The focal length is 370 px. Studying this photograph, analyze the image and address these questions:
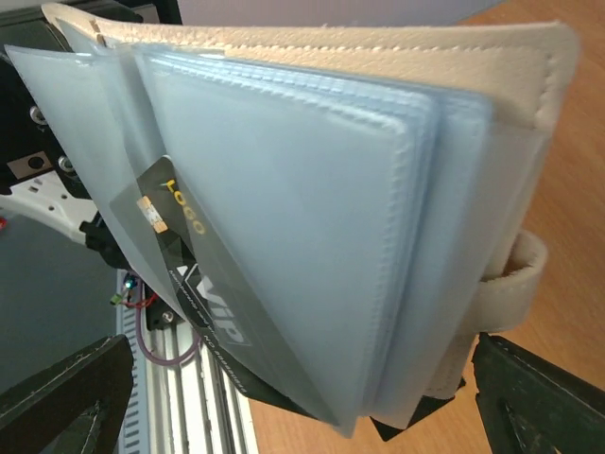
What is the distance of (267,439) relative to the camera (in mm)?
401

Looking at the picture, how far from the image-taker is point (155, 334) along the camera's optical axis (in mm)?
502

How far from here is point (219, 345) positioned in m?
0.12

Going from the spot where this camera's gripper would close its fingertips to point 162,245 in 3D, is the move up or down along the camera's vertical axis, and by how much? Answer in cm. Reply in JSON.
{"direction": "up", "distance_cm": 2.7}

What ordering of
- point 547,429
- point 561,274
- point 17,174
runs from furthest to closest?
point 561,274, point 17,174, point 547,429

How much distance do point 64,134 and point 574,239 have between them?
484 mm

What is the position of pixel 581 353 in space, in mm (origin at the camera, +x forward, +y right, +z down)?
(357, 274, 125)

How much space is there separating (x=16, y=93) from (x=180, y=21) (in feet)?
0.25

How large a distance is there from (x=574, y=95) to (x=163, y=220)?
0.60 m

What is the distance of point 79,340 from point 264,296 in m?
0.56

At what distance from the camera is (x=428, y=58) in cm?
5.3

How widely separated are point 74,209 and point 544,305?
1.715ft

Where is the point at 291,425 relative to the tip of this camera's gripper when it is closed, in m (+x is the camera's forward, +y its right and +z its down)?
(0.306, -0.010, 0.184)

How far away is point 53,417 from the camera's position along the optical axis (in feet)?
0.22

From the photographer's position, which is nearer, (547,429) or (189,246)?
(547,429)

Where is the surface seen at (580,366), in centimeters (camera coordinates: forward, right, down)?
(35.3, 27.0, 13.6)

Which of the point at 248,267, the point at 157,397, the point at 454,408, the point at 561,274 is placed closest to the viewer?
the point at 248,267

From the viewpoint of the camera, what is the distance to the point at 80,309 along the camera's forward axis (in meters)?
0.56

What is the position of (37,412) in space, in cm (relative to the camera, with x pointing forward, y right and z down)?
(6.2, -4.4, 3.2)

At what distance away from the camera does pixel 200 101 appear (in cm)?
7.1

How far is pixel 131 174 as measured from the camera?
101mm

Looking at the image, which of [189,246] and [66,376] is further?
[189,246]

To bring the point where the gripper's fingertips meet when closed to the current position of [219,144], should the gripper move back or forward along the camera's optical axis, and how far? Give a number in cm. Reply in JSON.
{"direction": "back", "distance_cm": 2.1}

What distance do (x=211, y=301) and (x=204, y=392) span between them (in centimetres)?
39.5

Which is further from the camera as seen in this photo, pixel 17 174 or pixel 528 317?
pixel 528 317

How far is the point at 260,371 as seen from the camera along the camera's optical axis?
111mm

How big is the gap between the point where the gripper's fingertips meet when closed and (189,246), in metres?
0.04
